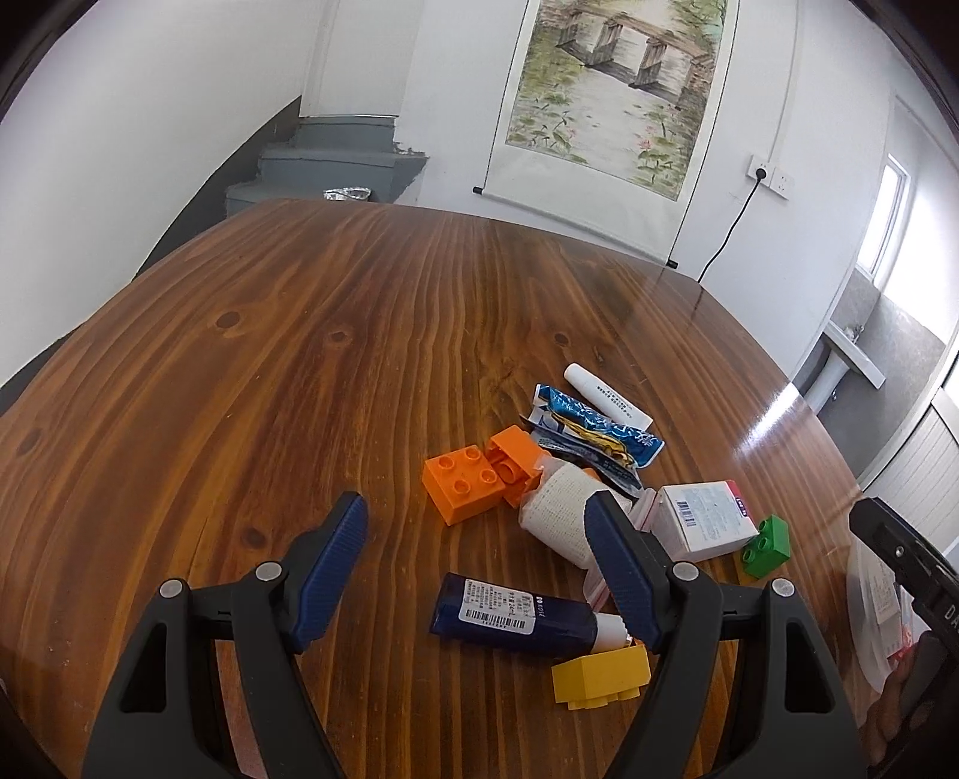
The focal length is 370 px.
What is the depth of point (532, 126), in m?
1.032
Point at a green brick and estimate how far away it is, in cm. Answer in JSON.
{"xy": [767, 545], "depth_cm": 16.8}
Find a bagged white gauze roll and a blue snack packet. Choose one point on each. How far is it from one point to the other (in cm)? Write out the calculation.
Bagged white gauze roll: at (558, 519), depth ~ 15.0 cm
Blue snack packet: at (599, 429), depth ~ 20.6 cm
Gap in the image plane ~ 5.0 cm
Depth gap = 20.6 - 15.0 = 5.6 cm
Straight-line distance = sqrt(gap in the image plane**2 + depth gap**2) = sqrt(5.0**2 + 5.6**2) = 7.5 cm
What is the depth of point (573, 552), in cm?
15.0
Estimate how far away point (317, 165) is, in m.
1.285
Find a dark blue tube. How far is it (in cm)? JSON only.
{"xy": [515, 615], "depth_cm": 12.6}
